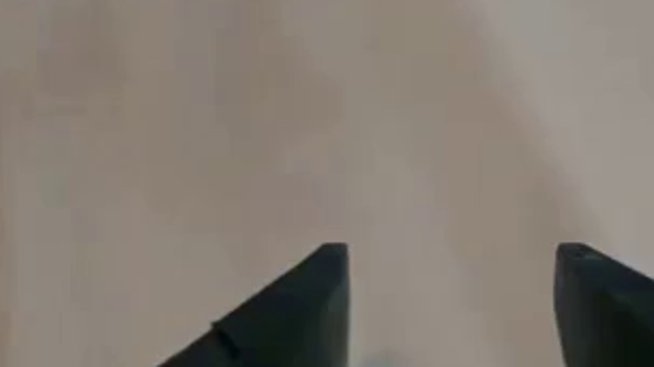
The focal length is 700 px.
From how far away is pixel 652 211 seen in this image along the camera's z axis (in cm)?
22.6

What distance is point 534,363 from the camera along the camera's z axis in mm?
202

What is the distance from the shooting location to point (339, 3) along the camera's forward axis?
27.9 centimetres

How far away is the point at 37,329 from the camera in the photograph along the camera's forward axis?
0.700ft

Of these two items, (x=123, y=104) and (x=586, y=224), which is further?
(x=123, y=104)

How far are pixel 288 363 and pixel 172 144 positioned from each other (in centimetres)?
18.7

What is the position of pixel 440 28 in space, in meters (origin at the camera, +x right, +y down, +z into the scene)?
(0.046, -0.062, 0.271)

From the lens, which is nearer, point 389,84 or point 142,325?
point 142,325

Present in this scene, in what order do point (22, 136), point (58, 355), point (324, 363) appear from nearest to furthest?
point (324, 363) < point (58, 355) < point (22, 136)

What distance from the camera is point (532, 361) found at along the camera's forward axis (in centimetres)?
20.2

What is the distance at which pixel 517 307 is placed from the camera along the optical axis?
0.21 metres

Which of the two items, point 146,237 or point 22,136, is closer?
point 146,237

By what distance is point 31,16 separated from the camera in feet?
0.92

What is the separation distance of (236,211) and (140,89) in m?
0.07

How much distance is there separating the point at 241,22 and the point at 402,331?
0.14 meters

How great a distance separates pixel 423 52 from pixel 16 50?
0.510ft

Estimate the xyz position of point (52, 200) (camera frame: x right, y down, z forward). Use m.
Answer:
(-0.090, 0.005, 0.236)

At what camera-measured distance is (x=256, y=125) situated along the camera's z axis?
249 mm

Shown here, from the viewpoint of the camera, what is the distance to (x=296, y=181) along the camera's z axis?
237 millimetres

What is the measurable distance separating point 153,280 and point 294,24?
0.11m

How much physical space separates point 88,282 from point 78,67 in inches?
3.47

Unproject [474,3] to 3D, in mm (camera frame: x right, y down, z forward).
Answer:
(61, -74, 277)

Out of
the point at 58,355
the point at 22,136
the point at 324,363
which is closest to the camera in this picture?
the point at 324,363
